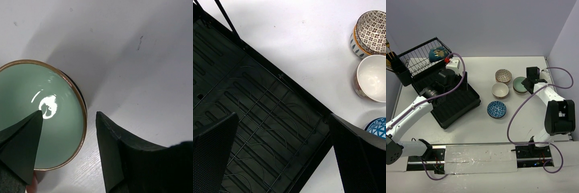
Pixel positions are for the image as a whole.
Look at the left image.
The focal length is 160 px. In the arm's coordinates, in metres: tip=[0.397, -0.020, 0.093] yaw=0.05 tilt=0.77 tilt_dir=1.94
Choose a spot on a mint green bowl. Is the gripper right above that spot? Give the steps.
Mint green bowl: at (30, 92)
Where the gripper would land: (87, 100)
Error right in the picture ≈ -0.055 m
Error up in the picture ≈ 0.017 m
Picture right, in the arm's axes = (cos(yaw), sin(yaw)) = (cos(0.05), sin(0.05)) = (0.999, 0.050)
Picture up, in the arm's axes = (-sin(yaw), cos(yaw)) = (-0.050, 0.999)
Move = error right * picture right + error up * picture up = -0.055 * (0.999, 0.050) + 0.017 * (-0.050, 0.999) = (-0.056, 0.014) m
Goal = tip + move = (0.397, -0.020) + (-0.056, 0.014) = (0.341, -0.006) m
Length of the move = sqrt((-0.056)^2 + 0.014^2) = 0.058 m
Lined up (within 0.02 m)? 0.058 >= 0.02, so no
